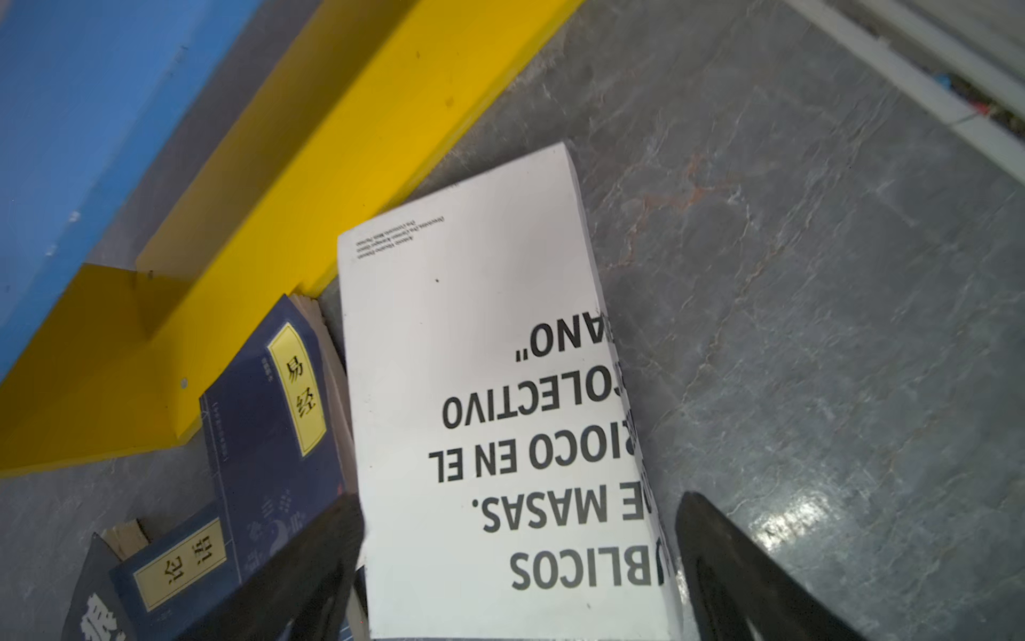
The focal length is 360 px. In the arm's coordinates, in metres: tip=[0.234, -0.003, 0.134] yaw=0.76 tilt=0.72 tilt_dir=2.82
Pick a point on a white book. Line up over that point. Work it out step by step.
White book: pixel (499, 399)
Where the gripper would land: (581, 448)
Offset right in the picture ≈ -0.042 m
Offset up in the picture ≈ 0.020 m
Picture right, in the arm's axes = (cos(yaw), sin(yaw)) = (cos(0.76), sin(0.76)) = (0.725, 0.689)
Picture up, in the arm's axes = (-sin(yaw), cos(yaw)) = (-0.689, 0.725)
Move = offset right × picture right + offset up × picture up = -0.042 × (0.725, 0.689) + 0.020 × (-0.689, 0.725) = (-0.044, -0.014) m
New position = tip + move = (0.234, -0.003) + (-0.044, -0.014) = (0.190, -0.017) m
Distance to move = √((-0.044)² + (-0.014)²) = 0.046 m
Lined up before the move (within 0.02 m)? 0.046 ≥ 0.02, so no
